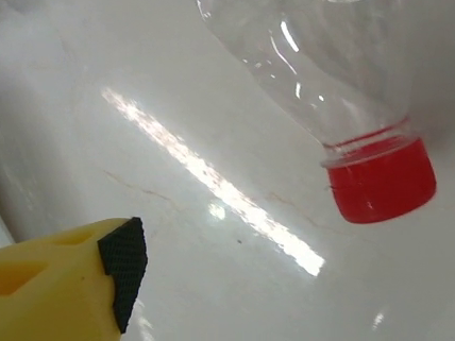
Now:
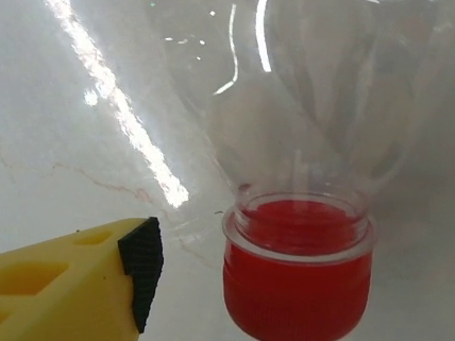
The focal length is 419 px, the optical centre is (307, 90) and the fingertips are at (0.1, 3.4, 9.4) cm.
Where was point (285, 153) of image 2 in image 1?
[349, 115]
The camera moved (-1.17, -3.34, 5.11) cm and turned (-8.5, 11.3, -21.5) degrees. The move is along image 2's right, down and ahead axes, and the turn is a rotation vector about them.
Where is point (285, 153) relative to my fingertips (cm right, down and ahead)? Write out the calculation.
Match in image 1: (349, 115)
Lens distortion: small
Corrected for the turn = (349, 115) rotated by (8.5, -11.3, 21.5) degrees = (267, 52)
Shift in y = 52 - 153 = -101 px
Pixels from centre = 52 - 90 = -38 px
Depth = (focal length × move down - pixels from centre × move ahead) / shift = (419 × (-3.34) - (-38) × 5.11) / (-101) = (-1399.46 - (-194.18)) / (-101) = -1205.28 / (-101) = 11.9 cm
Right of the camera = (x - centre x) × depth / focal length = (285 - 307) × 11.9 / 419 = -0.6 cm
Down from the camera = (y - centre y) × depth / focal length = (153 - 90) × 11.9 / 419 = 1.8 cm
Offset = (right, down, depth) - fingertips = (-0.6, 1.8, 11.9) - (0.1, 3.4, 9.4) = (-0.7, -1.6, 2.5) cm
Between the fingers? no
